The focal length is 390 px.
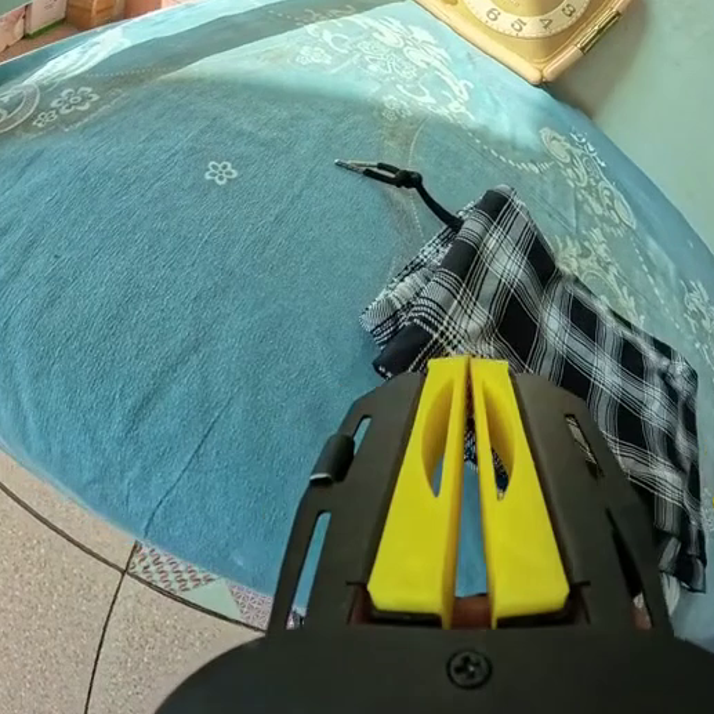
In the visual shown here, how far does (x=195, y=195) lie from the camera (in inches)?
12.50

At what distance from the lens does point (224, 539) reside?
233mm

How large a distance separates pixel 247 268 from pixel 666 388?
0.554 meters

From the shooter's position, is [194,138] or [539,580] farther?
[194,138]

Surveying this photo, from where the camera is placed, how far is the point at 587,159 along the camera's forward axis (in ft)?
2.398

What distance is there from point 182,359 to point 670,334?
2.431ft

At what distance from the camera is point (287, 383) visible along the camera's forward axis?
0.279m

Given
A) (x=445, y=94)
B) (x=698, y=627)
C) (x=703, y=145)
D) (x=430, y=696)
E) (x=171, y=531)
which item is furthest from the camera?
(x=703, y=145)

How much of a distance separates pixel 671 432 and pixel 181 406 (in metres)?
0.563

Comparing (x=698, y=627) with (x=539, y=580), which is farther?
(x=698, y=627)

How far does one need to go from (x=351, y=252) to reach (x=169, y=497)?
0.807 feet

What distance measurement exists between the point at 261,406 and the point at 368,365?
8.9cm

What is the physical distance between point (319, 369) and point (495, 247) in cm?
19.2

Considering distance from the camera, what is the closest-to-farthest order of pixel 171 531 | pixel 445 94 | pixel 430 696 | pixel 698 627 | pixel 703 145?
pixel 430 696 < pixel 171 531 < pixel 698 627 < pixel 445 94 < pixel 703 145

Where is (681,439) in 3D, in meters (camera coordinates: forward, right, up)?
(0.411, 0.450, -0.117)

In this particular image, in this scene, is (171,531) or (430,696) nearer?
(430,696)

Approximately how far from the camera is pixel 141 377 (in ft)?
0.803

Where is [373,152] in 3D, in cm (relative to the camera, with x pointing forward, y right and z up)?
(43.2, 0.8, 24.0)

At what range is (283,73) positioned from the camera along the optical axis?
44.0 centimetres

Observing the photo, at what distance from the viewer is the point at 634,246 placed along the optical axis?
2.089 ft

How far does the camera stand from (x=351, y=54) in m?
0.529

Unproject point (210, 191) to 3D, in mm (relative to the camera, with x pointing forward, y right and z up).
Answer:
(325, -134, 142)

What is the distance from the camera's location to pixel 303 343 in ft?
0.977
